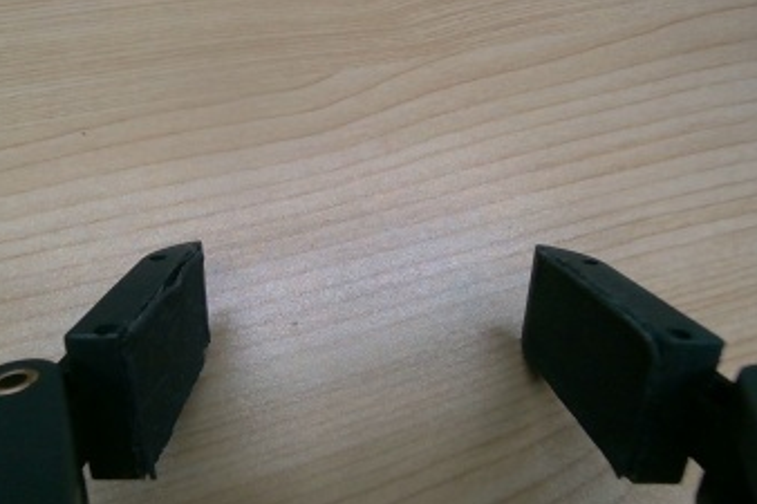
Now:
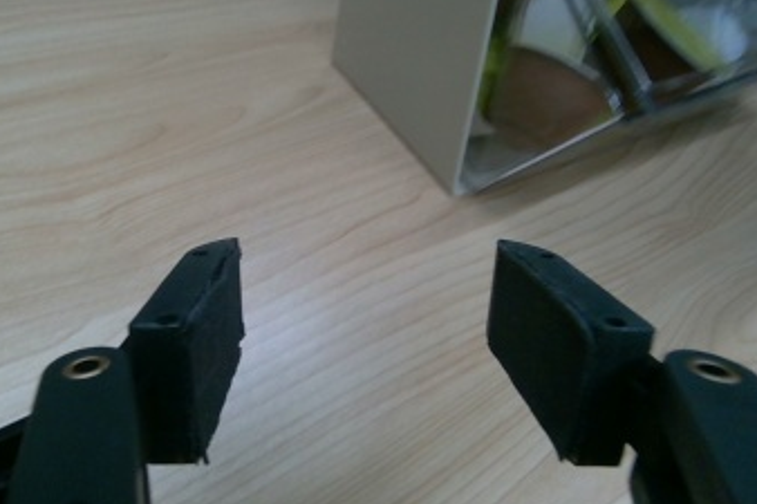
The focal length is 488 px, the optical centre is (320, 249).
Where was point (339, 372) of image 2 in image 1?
[649, 177]
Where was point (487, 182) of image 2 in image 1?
out of view
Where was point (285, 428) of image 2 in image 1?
[576, 223]
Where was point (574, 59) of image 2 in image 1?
out of view
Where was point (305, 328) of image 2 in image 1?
[602, 121]
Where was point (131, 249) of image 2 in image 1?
[384, 10]
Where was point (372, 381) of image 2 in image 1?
[698, 196]
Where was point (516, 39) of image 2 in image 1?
out of view
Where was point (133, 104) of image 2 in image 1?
out of view
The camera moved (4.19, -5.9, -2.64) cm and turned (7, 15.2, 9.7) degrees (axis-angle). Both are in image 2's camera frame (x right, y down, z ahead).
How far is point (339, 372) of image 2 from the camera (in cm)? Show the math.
In image 1: (649, 177)
Lens distortion: small
Without the rotation = (649, 177) rotated by (-7, -15.2, -9.7) degrees = (474, 205)
Parallax in y = 205 − 372 = -167 px
Pixels from centre = 205 − 249 = -44 px
Depth = (focal length × move down − pixels from centre × move ahead) / parallax = (488 × (-5.9) − (-44) × (-2.64)) / (-167) = (-2879.2 − 116.16) / (-167) = -2995.36 / (-167) = 17.9 cm
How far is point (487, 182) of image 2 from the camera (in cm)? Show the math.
In image 1: out of view, so can't triangulate
Depth ≈ 23.3 cm
